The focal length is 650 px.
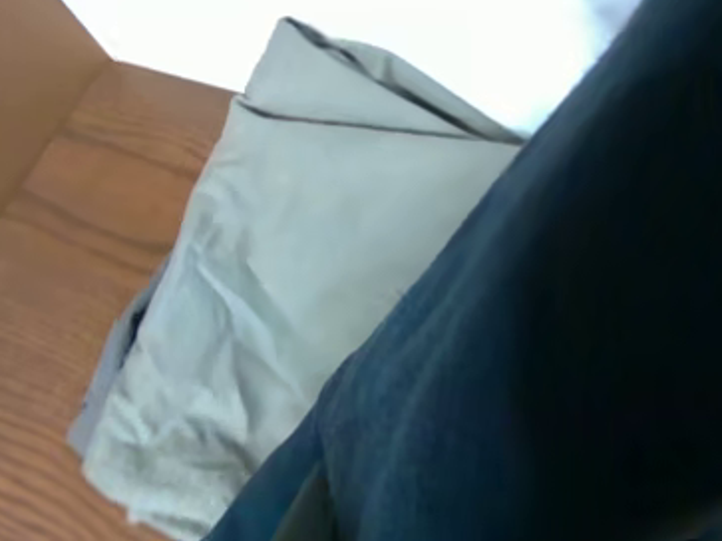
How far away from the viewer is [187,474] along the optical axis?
335mm

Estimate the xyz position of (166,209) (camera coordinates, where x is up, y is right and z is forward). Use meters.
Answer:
(0.044, -0.141, 0.472)

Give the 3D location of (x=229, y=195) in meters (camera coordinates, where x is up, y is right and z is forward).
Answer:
(0.042, -0.074, 0.365)

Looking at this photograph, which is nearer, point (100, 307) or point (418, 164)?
point (418, 164)

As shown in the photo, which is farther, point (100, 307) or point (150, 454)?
point (100, 307)

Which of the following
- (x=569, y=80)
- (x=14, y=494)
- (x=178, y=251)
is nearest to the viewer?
(x=569, y=80)

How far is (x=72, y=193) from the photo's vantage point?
499 mm

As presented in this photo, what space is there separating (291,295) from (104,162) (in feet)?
0.794

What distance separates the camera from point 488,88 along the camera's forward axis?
323 mm

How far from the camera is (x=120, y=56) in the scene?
54.1 cm

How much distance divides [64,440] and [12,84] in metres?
0.265

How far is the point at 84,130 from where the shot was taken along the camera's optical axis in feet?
1.723

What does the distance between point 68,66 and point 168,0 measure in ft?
0.509

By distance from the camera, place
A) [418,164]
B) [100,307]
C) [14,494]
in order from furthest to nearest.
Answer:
1. [100,307]
2. [14,494]
3. [418,164]

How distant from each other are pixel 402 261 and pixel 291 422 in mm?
104

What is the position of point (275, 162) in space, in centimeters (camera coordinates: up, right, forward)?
(6.0, -4.7, 36.0)

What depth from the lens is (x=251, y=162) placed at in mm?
364

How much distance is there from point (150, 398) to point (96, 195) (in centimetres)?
21.0

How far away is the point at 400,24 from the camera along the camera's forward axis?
313mm

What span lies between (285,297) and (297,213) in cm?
4.6

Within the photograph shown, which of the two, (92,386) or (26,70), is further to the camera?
(26,70)

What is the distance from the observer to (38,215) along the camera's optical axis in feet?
1.631

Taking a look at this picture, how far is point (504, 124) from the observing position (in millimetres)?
344
